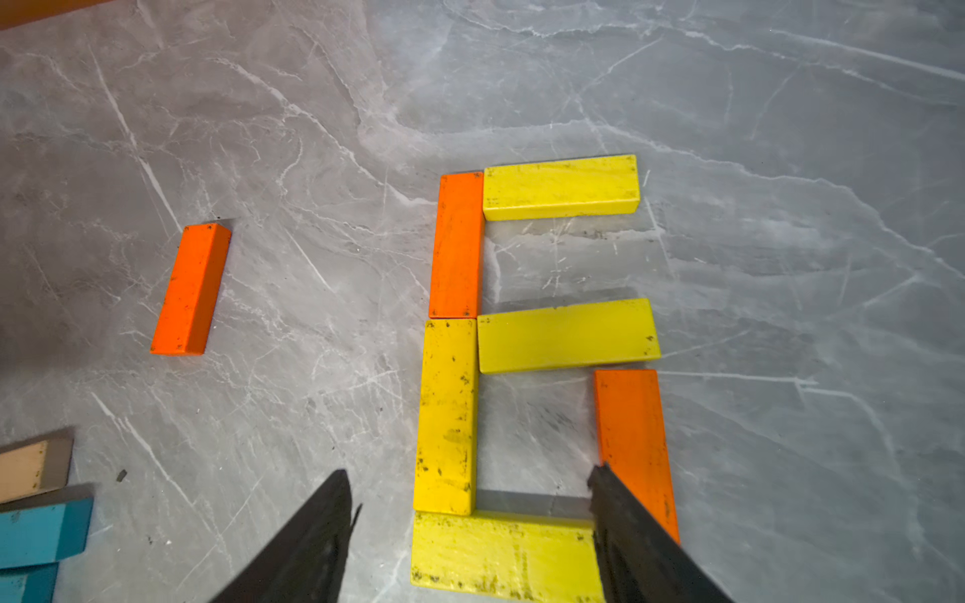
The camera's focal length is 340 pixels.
distance the orange side block seen at (182, 329) and the bottom yellow block seen at (520, 558)

about 0.246 metres

Give an estimate of the overall length of the orange side block seen at (182, 329).

about 0.089 metres

Pick the nearer of the bottom yellow block seen at (520, 558) and the orange side block seen at (182, 329).

the bottom yellow block

